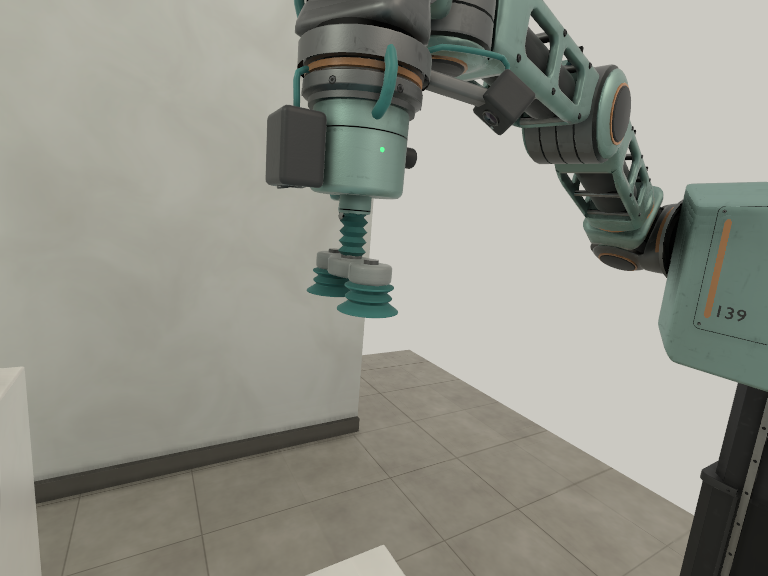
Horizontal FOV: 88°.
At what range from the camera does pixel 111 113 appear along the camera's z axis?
5.317 feet

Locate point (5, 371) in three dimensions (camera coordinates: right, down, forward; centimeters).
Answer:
(-32.3, 7.1, 34.1)

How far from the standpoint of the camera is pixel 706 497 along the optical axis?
2.429 ft

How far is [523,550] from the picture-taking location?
1687mm

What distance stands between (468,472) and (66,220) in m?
2.238

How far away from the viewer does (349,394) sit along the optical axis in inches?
96.70

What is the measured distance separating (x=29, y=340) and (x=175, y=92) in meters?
1.190

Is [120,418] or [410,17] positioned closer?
[410,17]

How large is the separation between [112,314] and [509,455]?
87.36 inches

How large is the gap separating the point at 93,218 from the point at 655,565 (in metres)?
2.745

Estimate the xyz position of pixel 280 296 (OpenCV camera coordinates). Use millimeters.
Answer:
(-549, 45, 2119)

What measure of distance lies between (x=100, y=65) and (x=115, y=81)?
0.222ft

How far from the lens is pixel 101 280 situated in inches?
67.39

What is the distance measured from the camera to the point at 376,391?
10.173 ft

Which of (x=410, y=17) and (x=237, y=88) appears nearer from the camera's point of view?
(x=410, y=17)

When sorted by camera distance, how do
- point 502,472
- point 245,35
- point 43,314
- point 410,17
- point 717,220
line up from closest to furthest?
point 410,17, point 717,220, point 43,314, point 245,35, point 502,472

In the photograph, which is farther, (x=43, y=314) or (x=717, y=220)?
(x=43, y=314)

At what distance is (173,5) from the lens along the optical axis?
65.12 inches

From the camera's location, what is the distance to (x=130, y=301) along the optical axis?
5.841ft

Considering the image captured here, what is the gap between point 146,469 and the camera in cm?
192.1

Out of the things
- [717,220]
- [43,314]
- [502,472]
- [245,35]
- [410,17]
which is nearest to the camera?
[410,17]

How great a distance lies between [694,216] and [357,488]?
1.878 m

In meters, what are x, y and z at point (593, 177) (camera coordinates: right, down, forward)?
(0.268, -0.142, 0.512)
